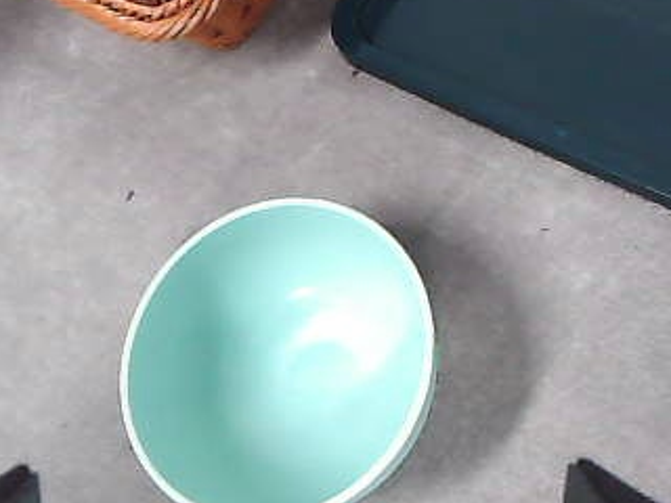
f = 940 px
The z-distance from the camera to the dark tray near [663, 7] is 15.2 inches.
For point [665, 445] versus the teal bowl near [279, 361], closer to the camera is point [665, 445].
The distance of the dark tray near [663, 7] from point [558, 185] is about 3.3 inches.
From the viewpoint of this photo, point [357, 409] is 14.4 inches away.
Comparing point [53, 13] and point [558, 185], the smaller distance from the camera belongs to point [558, 185].
